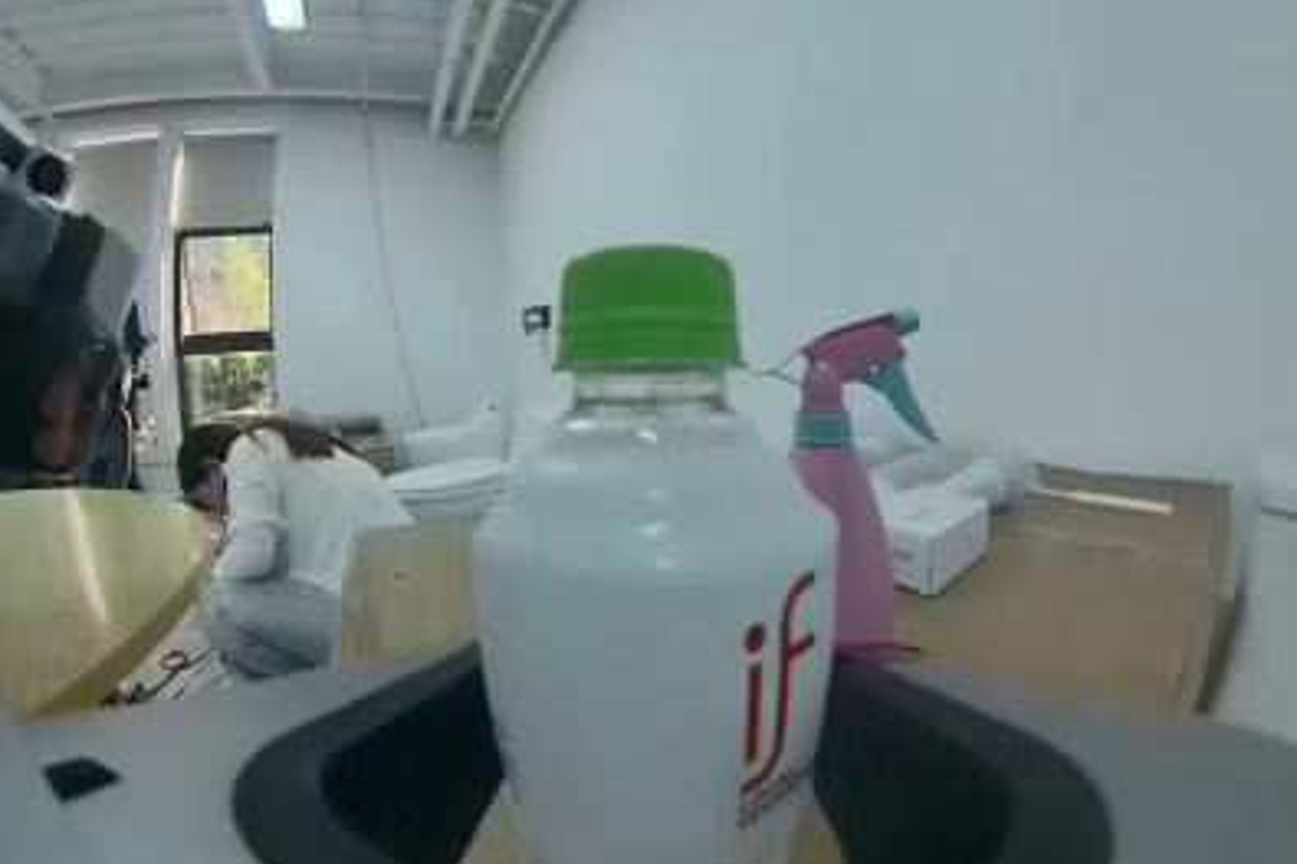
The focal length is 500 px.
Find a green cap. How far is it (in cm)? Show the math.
Pixel: (632, 303)
Endpoints: (646, 247), (648, 362)
Size in pixels = √((648 - 646)² + (362 - 247)²) = 115 px
Actual size ≈ 1.7 cm
Distance = focal length · actual size / size in pixels = 500 · 1.7 / 115 = 7.4 cm
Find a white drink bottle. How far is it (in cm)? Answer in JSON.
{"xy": [651, 747], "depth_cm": 6.1}
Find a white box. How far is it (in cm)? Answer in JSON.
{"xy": [937, 530], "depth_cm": 30.9}
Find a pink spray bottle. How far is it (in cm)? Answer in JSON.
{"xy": [865, 349], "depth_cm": 21.7}
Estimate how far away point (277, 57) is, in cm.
194.2
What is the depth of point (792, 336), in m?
0.926
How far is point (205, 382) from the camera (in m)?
2.342
